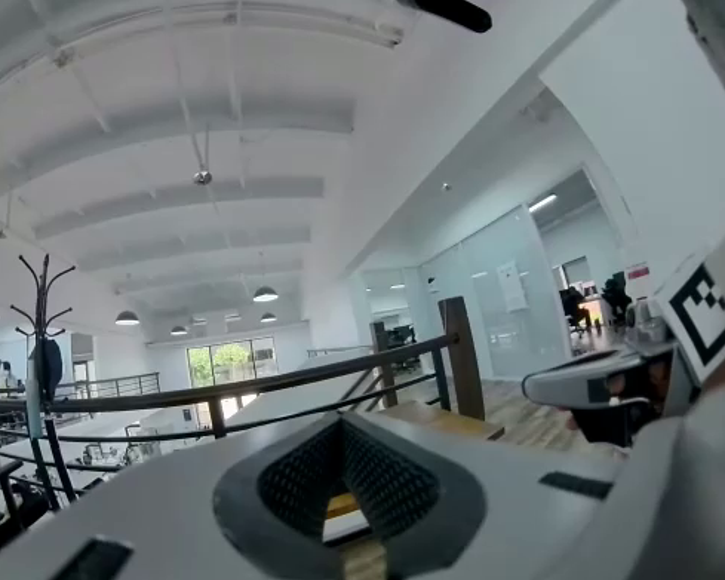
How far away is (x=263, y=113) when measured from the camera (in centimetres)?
213.5

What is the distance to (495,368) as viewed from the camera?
3505 mm

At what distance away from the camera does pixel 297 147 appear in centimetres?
288.5

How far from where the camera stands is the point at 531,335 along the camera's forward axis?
2908 mm

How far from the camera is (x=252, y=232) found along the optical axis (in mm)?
4593

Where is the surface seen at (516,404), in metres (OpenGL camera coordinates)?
(1.936, -1.377, -2.324)

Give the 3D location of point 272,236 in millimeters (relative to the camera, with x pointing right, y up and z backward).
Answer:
(-2057, 1248, -4823)

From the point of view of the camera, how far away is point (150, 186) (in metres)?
2.446

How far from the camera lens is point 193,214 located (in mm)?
3397

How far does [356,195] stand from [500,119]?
188.5 cm

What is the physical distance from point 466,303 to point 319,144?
3.603m

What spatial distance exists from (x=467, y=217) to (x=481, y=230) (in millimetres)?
313

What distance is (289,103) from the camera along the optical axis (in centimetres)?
213.0

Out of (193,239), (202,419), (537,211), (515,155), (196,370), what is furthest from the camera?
(202,419)

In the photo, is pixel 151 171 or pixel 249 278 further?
pixel 249 278

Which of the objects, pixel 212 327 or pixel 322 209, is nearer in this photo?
pixel 322 209

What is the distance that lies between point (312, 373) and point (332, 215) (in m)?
3.033

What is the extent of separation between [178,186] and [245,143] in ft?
5.377

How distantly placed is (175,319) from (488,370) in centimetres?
790.9

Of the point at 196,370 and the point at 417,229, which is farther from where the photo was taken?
the point at 196,370

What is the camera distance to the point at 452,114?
128.5cm

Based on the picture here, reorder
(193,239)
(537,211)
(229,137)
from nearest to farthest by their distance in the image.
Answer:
(229,137) < (537,211) < (193,239)

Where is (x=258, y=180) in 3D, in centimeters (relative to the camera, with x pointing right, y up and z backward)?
(-168.7, 185.4, -328.9)
